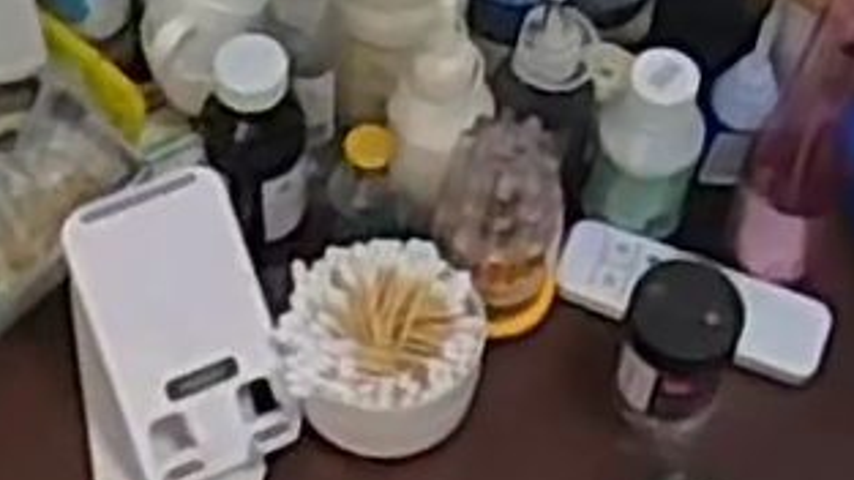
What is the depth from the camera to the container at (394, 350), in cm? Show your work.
Edges: (382, 240), (382, 462)
True size parallel to the image plane ≈ 9.3 cm
Size in pixels = 462 - 240 = 222 px
Focal length ≈ 1890 px
Depth = focal length * true size / size in pixels = 1890 * 9.3 / 222 = 79.2 cm
